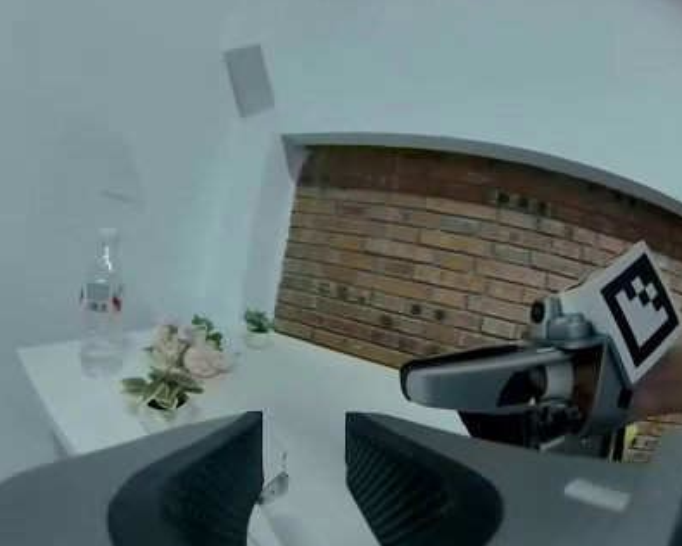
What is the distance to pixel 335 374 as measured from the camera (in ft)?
1.780

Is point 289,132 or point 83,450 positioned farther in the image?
point 289,132

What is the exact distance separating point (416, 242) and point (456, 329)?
12.06 inches

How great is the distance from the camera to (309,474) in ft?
0.781

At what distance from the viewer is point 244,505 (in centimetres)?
7.1

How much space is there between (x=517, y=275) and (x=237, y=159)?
98.7 cm

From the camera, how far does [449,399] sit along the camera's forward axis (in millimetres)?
154

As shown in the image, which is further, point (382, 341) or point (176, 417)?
point (382, 341)

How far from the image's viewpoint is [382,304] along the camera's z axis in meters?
0.870

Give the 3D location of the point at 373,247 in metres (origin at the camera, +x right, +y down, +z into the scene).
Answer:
(0.112, -0.085, 0.889)

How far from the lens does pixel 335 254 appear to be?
92.2 cm

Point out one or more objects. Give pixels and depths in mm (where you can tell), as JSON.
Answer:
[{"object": "water bottle", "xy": [104, 303]}, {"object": "clip", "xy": [275, 488], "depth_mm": 204}]

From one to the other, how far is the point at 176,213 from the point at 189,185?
94 millimetres

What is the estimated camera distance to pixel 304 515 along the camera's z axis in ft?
0.594

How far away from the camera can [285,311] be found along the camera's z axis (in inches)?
37.59

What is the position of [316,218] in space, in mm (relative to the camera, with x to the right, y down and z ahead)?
(-86, -201, 949)

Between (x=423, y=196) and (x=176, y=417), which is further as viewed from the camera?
(x=423, y=196)

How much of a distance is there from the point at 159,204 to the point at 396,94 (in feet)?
2.516
